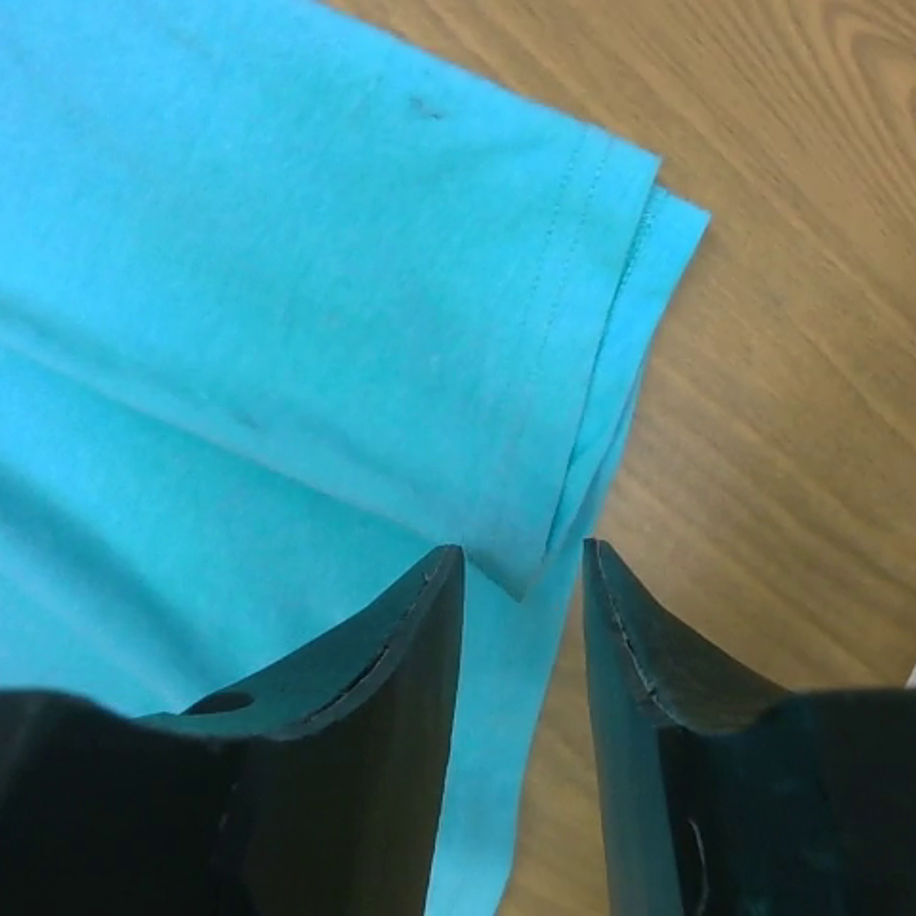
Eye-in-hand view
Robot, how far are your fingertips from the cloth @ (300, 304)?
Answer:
0.084m
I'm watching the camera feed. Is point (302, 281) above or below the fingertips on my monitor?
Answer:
above
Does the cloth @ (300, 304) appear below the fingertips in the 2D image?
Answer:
no
